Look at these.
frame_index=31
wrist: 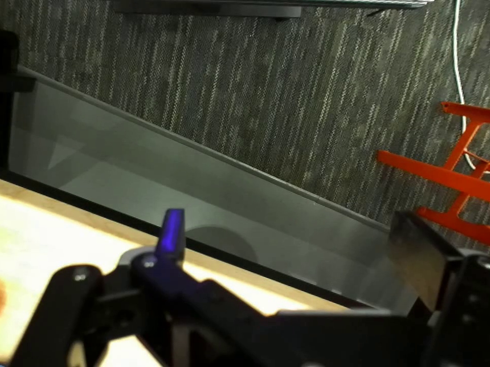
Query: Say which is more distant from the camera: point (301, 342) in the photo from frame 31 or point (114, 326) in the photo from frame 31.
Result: Point (114, 326) in the photo from frame 31.
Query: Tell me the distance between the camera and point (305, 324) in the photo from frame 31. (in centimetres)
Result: Approx. 9.2 cm.
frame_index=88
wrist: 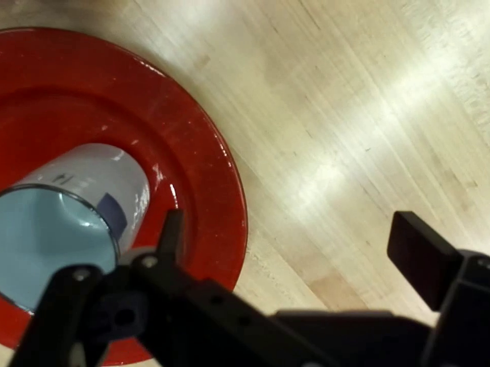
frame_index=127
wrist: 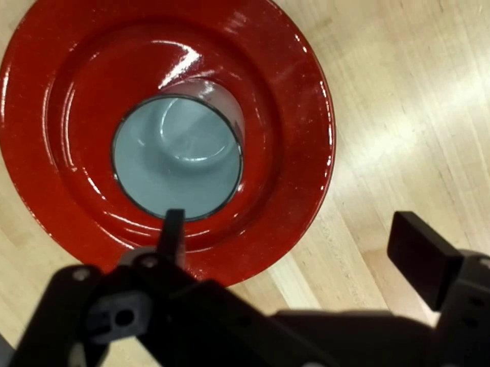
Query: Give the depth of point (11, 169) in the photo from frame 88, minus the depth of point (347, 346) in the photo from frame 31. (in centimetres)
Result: 17.5 cm.
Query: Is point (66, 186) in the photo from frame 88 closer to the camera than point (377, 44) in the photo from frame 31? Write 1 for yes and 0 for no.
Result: 1
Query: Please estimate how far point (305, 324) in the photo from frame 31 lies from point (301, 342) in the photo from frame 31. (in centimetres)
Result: Approx. 1.5 cm.
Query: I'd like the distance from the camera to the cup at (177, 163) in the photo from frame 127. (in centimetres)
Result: Approx. 29.0 cm.
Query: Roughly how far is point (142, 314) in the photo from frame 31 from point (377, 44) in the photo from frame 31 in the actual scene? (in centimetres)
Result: Approx. 140.6 cm.
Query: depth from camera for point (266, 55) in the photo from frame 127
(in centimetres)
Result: Approx. 25.6 cm.
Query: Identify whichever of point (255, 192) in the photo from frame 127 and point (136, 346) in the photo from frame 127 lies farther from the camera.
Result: Point (136, 346) in the photo from frame 127.
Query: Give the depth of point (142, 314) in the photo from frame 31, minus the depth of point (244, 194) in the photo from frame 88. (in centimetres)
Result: -13.9 cm.
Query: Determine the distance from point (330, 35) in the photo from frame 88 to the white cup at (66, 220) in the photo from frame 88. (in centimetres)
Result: Approx. 21.7 cm.
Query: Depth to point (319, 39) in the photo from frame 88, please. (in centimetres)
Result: Approx. 23.6 cm.
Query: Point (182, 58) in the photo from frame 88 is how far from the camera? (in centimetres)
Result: Approx. 24.0 cm.
